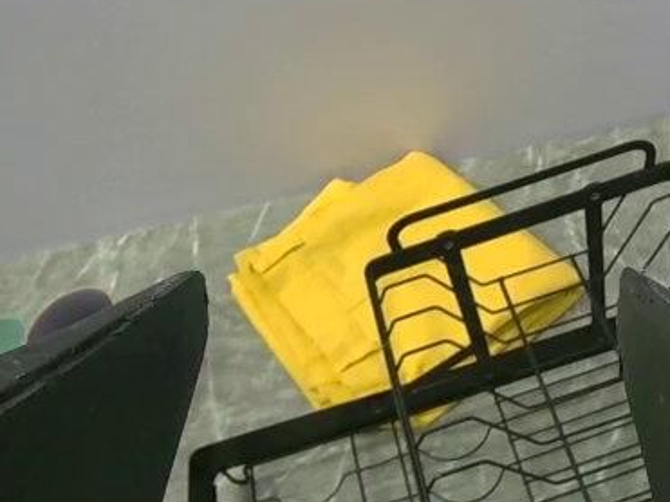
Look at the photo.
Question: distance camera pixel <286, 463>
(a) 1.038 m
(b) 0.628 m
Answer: (b)

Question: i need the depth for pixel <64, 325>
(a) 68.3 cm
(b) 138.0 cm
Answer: (a)

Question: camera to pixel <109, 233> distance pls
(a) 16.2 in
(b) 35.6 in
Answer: (b)

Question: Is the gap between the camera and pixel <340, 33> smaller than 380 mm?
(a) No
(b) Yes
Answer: (a)

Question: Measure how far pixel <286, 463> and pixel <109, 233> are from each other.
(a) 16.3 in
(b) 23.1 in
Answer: (a)

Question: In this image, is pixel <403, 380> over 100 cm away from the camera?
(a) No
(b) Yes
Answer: (a)

